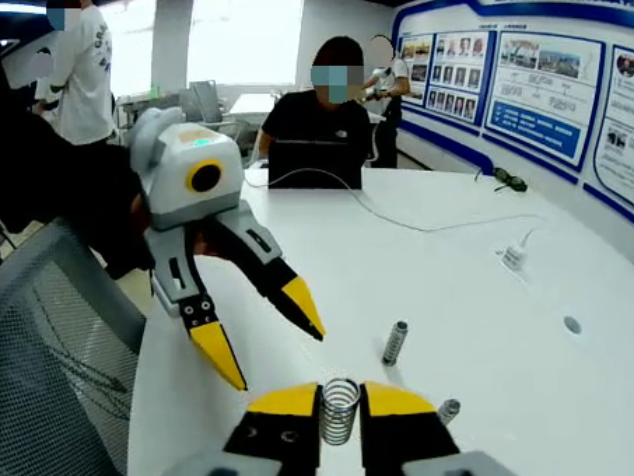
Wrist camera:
the spot at pixel (484, 44) vs the spot at pixel (297, 346) closest: the spot at pixel (297, 346)
measured depth of the spot at pixel (374, 329): 0.3 meters
camera range to the spot at pixel (571, 93): 1.4 meters
the spot at pixel (297, 346) to the spot at pixel (484, 44) straight line: 3.2 meters
